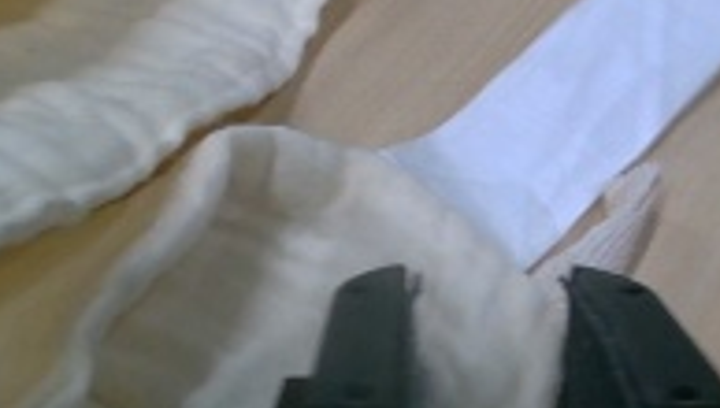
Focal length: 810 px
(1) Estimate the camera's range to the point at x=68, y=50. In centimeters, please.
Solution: Roughly 13.5 cm.
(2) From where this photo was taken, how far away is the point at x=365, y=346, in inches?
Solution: Roughly 3.2 in.
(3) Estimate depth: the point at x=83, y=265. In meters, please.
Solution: Depth: 0.099 m.
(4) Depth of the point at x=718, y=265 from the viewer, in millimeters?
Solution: About 124 mm.
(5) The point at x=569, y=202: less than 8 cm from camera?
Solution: No
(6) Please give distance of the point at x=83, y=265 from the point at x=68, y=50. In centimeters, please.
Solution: Close to 5.0 cm.
